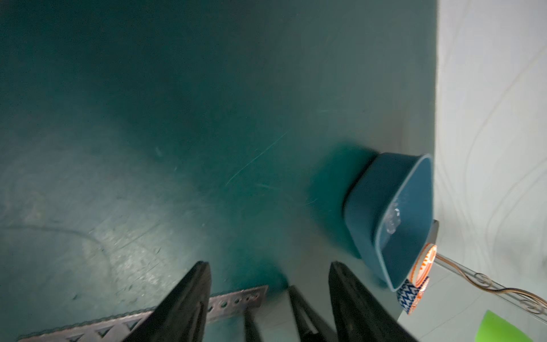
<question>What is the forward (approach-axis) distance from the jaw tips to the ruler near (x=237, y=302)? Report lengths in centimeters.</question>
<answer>7.2 cm</answer>
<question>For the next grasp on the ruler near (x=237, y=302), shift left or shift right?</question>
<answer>left</answer>
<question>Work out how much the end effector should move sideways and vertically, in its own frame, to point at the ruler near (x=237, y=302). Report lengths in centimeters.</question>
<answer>left by 4.0 cm / down by 14.9 cm</answer>
